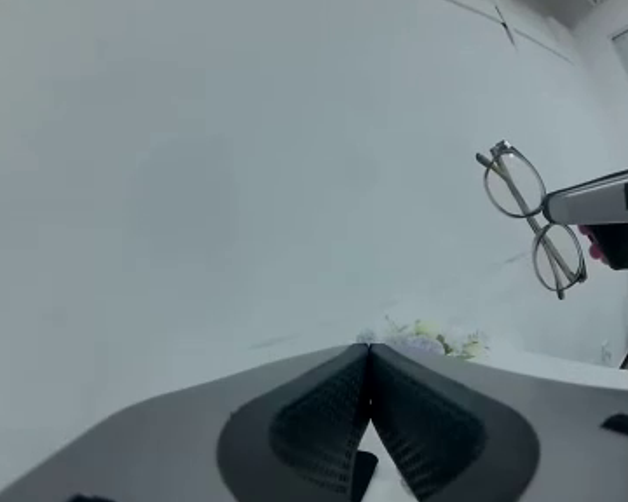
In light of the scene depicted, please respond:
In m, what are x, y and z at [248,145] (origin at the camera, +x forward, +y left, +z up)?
(0.517, 0.140, 0.211)

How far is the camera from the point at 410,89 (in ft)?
2.02

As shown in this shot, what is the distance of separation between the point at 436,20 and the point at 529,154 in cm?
62.0

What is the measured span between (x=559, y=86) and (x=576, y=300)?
45.20 inches

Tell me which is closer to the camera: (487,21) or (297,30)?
(297,30)

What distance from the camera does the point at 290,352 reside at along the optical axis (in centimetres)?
51.8

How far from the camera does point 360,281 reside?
55.7cm

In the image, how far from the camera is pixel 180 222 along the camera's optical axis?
484 millimetres

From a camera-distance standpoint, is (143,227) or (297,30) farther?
(297,30)

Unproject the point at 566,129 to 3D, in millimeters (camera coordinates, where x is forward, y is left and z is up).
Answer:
(808, -1187, 562)

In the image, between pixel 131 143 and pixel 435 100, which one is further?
pixel 435 100

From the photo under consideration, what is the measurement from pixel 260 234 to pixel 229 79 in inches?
13.75

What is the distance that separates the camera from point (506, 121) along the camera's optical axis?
0.70m

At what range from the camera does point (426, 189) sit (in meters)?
0.61

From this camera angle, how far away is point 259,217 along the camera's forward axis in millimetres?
518

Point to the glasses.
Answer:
(531,222)

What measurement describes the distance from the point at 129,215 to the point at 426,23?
40.58 inches

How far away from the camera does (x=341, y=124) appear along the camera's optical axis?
1.855 feet
